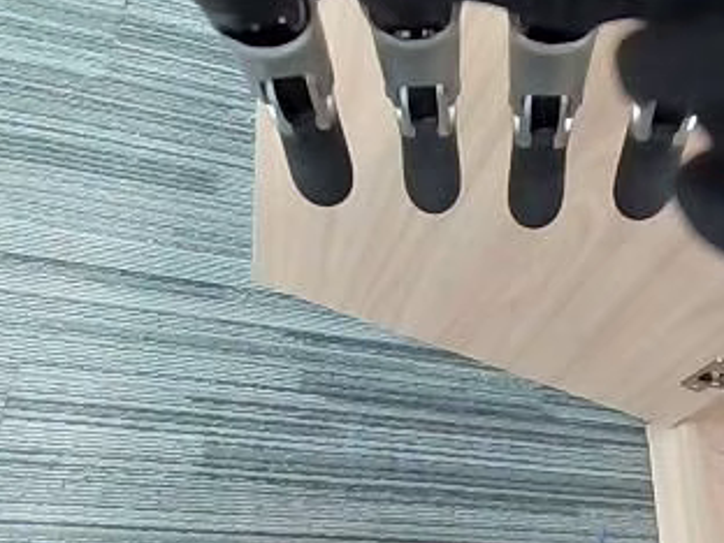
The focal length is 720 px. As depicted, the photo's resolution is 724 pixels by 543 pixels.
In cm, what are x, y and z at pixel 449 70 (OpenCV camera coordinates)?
(2.0, -4.3, 16.3)

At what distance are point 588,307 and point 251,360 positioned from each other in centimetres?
27.3

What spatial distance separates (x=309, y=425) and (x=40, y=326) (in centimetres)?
21.6

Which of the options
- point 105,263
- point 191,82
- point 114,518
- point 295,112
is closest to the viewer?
point 295,112

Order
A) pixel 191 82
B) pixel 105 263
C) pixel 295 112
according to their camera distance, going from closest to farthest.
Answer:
1. pixel 295 112
2. pixel 105 263
3. pixel 191 82

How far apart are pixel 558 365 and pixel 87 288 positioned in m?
0.39

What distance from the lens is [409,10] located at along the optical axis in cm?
14.1

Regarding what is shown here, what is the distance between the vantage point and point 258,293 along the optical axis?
24.90 inches

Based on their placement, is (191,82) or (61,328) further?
(191,82)

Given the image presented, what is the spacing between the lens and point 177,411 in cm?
56.9

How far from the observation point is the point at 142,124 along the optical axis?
2.309ft

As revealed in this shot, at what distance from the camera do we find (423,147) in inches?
7.24

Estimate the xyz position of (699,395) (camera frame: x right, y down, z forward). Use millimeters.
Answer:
(268, 98, 542)

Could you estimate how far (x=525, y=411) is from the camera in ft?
2.02

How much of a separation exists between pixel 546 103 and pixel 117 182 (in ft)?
1.86

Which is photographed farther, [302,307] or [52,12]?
[52,12]

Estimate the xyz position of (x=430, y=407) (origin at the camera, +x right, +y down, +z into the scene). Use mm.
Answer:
(58, 115, 603)

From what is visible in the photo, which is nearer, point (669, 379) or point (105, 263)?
point (669, 379)

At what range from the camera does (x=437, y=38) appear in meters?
0.15

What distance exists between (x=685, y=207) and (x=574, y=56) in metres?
0.08

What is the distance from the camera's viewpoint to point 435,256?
19.97 inches

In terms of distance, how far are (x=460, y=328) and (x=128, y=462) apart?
0.27 metres

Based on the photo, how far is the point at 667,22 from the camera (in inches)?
2.38
